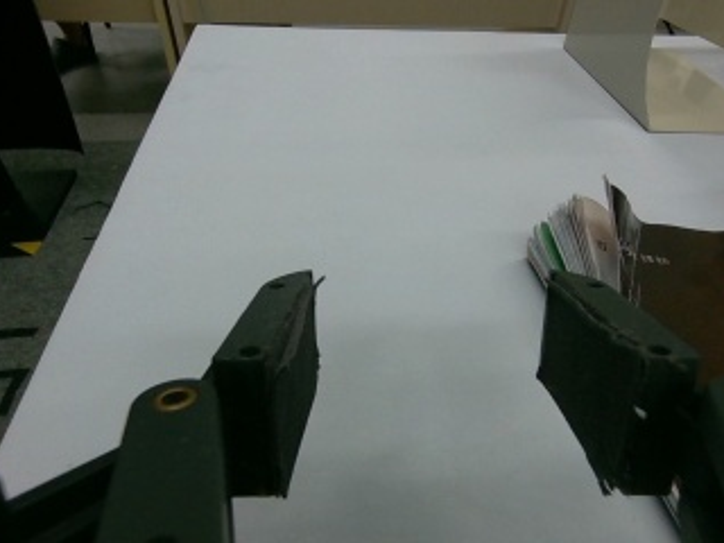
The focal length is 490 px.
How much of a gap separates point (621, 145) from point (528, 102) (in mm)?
62

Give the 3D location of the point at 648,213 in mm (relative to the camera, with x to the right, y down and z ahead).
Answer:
(126, -25, 208)

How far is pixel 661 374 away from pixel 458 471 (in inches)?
2.90

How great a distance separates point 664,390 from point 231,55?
329 millimetres

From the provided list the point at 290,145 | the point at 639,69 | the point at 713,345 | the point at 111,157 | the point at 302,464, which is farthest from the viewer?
the point at 111,157

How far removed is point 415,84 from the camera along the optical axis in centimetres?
30.1

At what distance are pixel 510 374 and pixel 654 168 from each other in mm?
159

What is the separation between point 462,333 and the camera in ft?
0.52

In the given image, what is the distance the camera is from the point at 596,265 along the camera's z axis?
0.478 ft

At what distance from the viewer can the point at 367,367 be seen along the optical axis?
0.484 ft

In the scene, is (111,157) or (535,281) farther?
(111,157)

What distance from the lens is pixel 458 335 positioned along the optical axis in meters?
0.16

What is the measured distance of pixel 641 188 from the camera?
0.22 metres

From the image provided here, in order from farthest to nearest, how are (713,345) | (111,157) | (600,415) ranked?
(111,157) → (713,345) → (600,415)

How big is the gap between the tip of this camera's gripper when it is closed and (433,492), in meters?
0.05

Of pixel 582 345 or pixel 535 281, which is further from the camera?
pixel 535 281

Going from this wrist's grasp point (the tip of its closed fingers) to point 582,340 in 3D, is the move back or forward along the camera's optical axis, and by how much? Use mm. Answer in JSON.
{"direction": "back", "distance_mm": 35}

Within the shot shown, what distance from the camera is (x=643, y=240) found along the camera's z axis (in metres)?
0.17

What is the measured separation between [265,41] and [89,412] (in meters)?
0.29

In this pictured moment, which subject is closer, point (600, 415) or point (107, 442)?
point (600, 415)

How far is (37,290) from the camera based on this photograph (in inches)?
42.61

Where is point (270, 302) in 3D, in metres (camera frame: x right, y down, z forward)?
(-0.015, 0.005, 0.084)

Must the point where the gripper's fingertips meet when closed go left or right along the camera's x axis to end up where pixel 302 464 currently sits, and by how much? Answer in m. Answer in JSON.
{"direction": "left", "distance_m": 0.031}

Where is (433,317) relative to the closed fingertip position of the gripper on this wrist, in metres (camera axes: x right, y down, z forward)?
(0.007, 0.008, 0.050)

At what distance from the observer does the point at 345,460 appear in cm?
12.7

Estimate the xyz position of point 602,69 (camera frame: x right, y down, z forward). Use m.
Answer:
(0.156, -0.131, 0.306)

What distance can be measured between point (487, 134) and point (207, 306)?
17.2 centimetres
